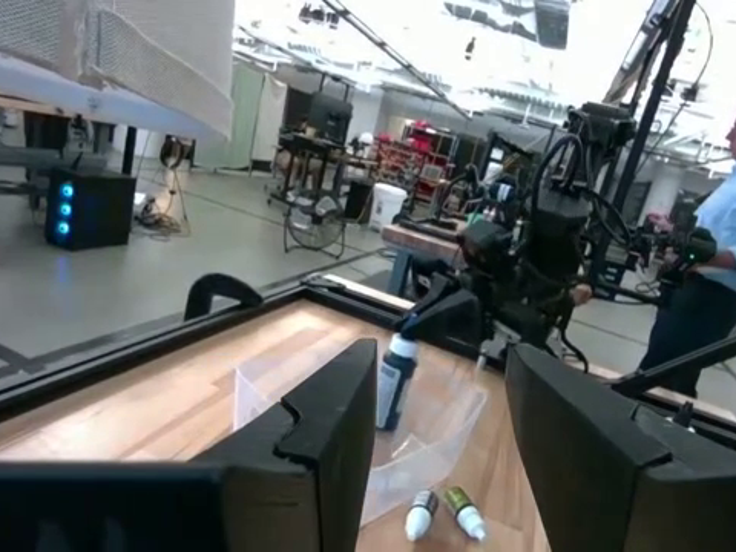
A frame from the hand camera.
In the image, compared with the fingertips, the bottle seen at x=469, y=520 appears lower.
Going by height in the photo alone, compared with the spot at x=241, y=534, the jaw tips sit higher.
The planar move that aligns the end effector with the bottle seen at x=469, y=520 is 4.2 centimetres right and 27.2 centimetres down.
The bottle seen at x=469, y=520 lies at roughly 41.0 centimetres from the camera.
